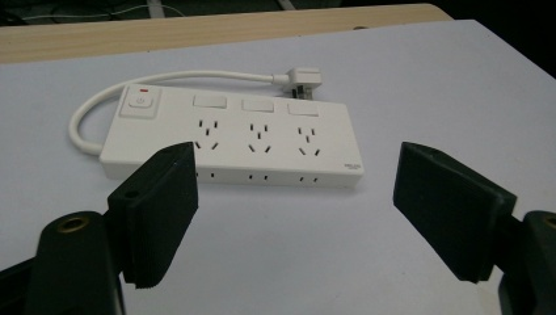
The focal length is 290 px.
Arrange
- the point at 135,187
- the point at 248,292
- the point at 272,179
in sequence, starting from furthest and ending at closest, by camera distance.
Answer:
the point at 272,179 → the point at 248,292 → the point at 135,187

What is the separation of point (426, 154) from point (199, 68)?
28.4 cm

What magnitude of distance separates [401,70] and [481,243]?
370 millimetres

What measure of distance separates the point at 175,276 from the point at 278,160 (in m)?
0.114

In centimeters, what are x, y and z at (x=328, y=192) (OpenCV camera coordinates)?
(4.5, 3.1, 25.4)

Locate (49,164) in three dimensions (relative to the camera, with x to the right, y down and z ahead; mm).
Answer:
(-180, 5, 222)

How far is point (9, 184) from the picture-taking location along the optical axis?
0.683 ft

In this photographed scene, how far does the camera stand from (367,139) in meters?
0.300

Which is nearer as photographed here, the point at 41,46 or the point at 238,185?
the point at 238,185

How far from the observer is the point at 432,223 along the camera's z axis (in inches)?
3.45

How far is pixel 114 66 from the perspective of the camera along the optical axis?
11.75 inches

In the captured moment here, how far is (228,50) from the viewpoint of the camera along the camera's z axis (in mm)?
347

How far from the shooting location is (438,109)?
0.356m

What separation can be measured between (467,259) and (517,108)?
17.40 inches

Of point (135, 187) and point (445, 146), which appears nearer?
point (135, 187)

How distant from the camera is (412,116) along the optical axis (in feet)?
1.108

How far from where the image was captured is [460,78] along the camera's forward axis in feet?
1.351

